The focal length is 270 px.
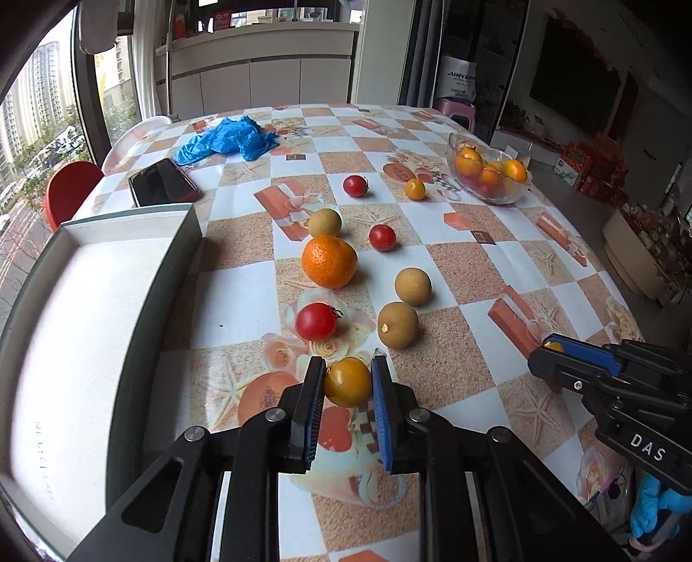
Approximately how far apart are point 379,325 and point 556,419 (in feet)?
0.511

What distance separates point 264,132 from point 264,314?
0.365 metres

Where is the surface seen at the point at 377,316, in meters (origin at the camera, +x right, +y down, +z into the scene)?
(0.019, 0.014, 0.179)

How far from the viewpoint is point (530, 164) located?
2.050 m

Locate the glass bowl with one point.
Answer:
(489, 175)

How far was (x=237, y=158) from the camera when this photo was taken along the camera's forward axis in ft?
1.011

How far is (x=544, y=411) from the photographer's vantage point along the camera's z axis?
14.1 centimetres

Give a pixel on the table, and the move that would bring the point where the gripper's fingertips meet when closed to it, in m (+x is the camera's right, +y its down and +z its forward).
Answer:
[242, 298], offset (-0.074, -0.033, 0.046)

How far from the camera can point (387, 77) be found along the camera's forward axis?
111.9 centimetres

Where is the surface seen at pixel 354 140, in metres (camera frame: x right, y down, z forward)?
(0.008, -0.241, 0.365)

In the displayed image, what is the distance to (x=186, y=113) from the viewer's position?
3.458ft

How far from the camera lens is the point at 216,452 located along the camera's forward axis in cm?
6.4

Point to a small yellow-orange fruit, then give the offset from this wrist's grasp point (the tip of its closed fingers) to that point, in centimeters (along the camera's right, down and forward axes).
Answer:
(347, 381), offset (0.0, 0.2, -2.2)

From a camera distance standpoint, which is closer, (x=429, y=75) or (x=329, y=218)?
(x=329, y=218)

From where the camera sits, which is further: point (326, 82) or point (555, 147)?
point (555, 147)

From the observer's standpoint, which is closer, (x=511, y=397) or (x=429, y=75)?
(x=511, y=397)

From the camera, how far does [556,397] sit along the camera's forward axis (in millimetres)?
148

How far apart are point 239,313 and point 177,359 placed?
0.177ft

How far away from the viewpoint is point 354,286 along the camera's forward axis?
0.630 ft

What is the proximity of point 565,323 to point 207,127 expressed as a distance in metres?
0.641

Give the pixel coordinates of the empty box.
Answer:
(78, 329)
